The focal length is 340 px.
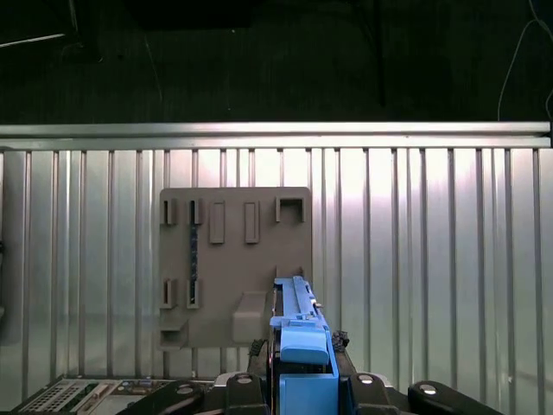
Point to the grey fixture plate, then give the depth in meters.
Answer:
[234, 258], 0.461 meters

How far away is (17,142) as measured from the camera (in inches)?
18.69

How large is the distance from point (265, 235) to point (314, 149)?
13.8 cm

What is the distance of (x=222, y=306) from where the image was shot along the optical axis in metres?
0.461

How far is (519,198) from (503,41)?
115.0 cm

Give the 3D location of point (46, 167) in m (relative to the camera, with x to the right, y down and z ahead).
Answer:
(-0.324, -0.062, 0.476)

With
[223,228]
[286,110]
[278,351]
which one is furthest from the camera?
[286,110]

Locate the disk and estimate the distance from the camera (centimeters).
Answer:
[303,333], 13.4 centimeters

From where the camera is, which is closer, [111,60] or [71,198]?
[71,198]

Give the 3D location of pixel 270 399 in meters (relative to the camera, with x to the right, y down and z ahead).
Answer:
(-0.002, 0.068, 0.123)

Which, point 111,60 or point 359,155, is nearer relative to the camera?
point 359,155

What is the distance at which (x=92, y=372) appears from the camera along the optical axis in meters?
0.468

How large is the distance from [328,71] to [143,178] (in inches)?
39.66

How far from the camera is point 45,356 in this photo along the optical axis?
46.9cm

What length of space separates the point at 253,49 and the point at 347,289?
1.100 m

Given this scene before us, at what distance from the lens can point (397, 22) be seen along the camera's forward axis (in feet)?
4.195

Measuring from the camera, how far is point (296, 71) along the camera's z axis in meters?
1.278

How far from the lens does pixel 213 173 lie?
1.556 feet

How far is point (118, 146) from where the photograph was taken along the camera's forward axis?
475 millimetres
